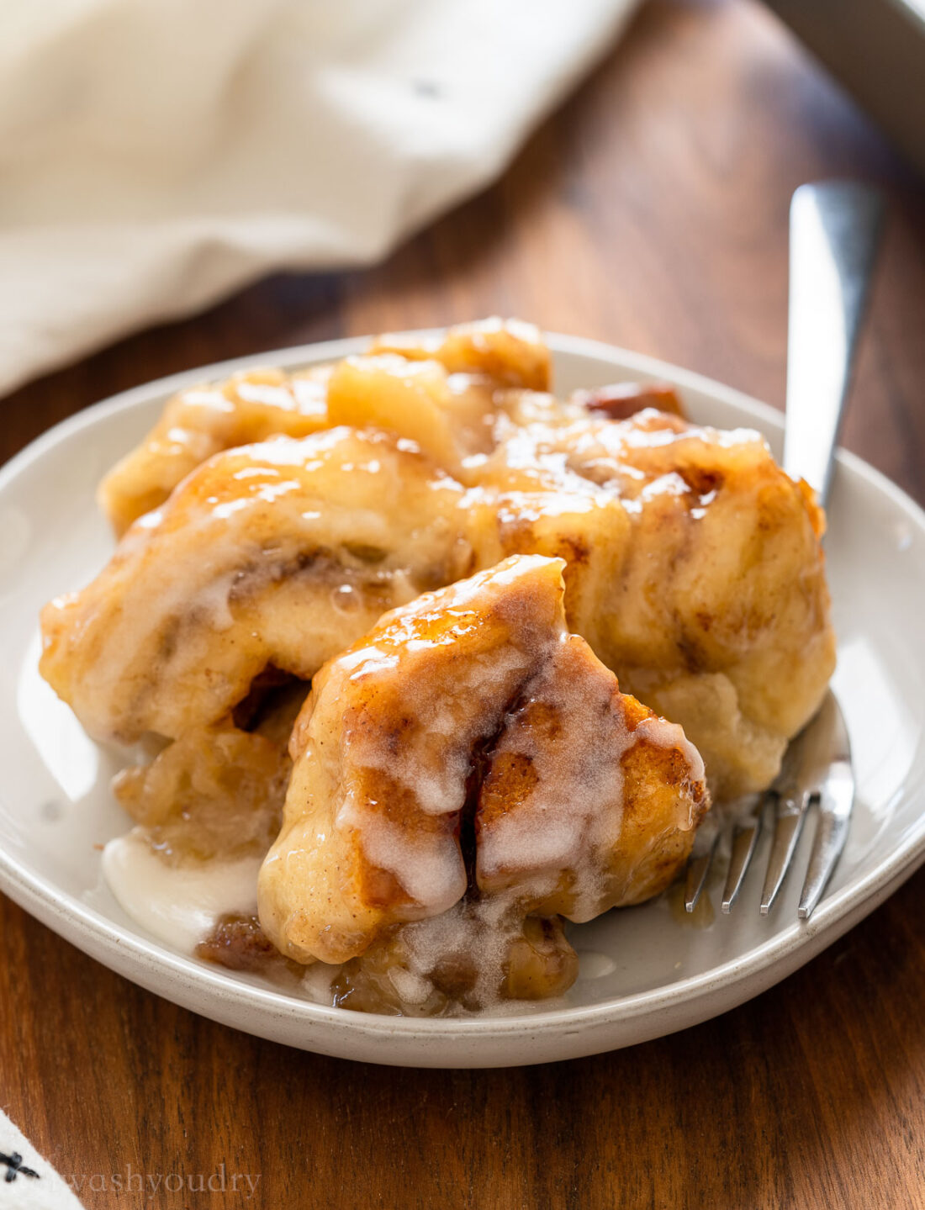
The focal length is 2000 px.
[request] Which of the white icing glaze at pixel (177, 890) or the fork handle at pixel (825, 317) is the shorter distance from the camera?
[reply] Looks like the white icing glaze.
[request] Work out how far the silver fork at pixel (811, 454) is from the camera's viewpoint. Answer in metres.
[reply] Roughly 0.37 metres.
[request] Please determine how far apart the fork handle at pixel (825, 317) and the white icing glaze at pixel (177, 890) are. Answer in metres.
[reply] roughly 0.17 metres
